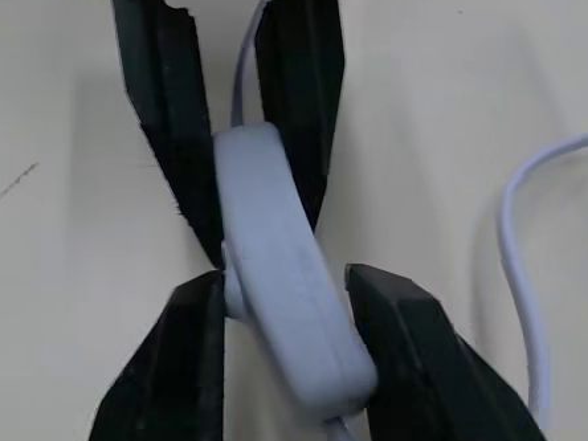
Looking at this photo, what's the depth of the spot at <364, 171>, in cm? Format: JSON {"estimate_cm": 18.0}
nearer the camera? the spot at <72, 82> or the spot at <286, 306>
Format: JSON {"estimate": "spot at <286, 306>"}
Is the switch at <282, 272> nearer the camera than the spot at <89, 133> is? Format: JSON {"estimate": true}
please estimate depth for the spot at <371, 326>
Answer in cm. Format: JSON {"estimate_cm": 8.2}
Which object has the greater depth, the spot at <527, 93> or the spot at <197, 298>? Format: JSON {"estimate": "spot at <527, 93>"}
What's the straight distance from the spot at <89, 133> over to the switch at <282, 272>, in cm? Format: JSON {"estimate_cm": 11.9}
